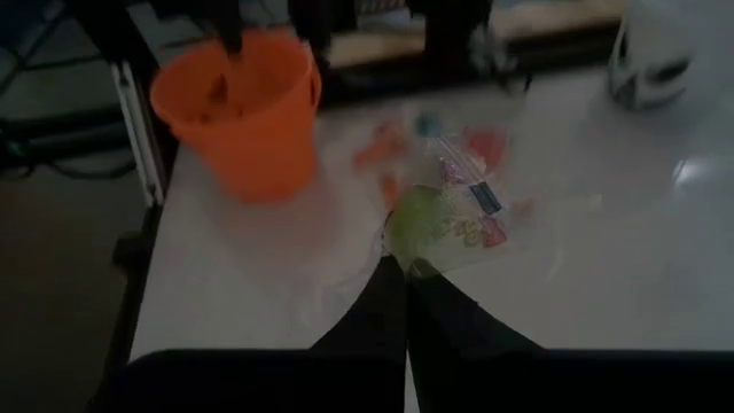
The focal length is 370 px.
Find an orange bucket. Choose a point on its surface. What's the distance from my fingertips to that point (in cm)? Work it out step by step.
Where the fingertips would meet: at (406, 272), depth ≈ 10.9 cm
Orange bucket: at (246, 127), depth ≈ 30.0 cm
Ahead = object depth - fingertip depth = 30.0 - 10.9 = 19.1 cm
Right of the fingertips ≈ -11.1 cm
Down from the fingertips ≈ -8.3 cm
Straight-line distance = sqrt(ahead^2 + right^2 + down^2) = sqrt(19.1^2 + (-11.1)^2 + (-8.3)^2) = 23.6 cm
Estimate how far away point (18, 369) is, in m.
1.095
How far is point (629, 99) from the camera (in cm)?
41.2
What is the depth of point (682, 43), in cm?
34.4
